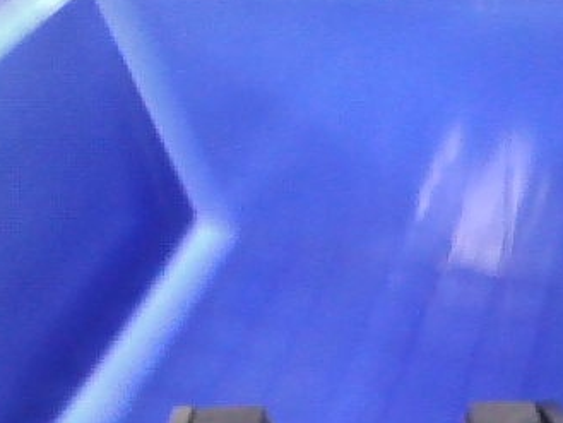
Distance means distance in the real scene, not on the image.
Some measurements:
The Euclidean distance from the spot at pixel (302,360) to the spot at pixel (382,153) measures 122 mm.
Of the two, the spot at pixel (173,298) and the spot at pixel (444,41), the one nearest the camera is the spot at pixel (444,41).
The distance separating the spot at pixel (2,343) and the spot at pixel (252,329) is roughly 130 mm.
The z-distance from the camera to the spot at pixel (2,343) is 440 mm.
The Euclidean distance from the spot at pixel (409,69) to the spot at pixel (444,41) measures 24 mm.
